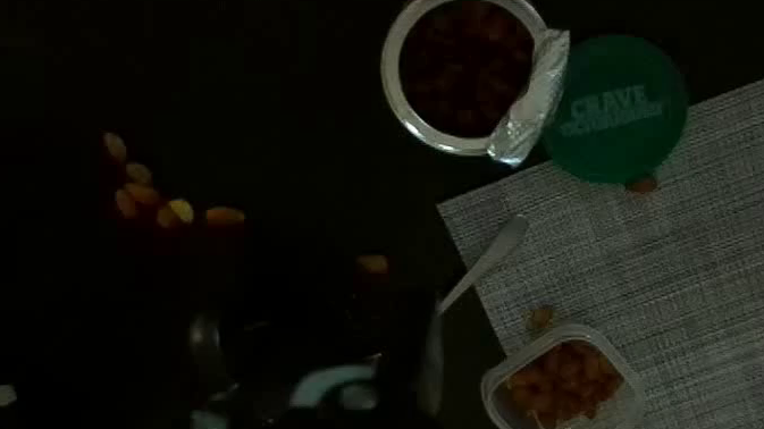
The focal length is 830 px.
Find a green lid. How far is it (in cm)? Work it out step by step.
Location: (612, 135)
Opposite edges: (596, 181), (643, 40)
Apparent size = √((643 − 596)² + (181 − 40)²) = 149 px
True size ≈ 8.6 cm
Depth = focal length × true size ÷ apparent size = 830 × 8.6 ÷ 149 = 47.9 cm
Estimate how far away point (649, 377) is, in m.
0.564
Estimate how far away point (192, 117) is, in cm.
47.9
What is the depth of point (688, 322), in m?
0.547
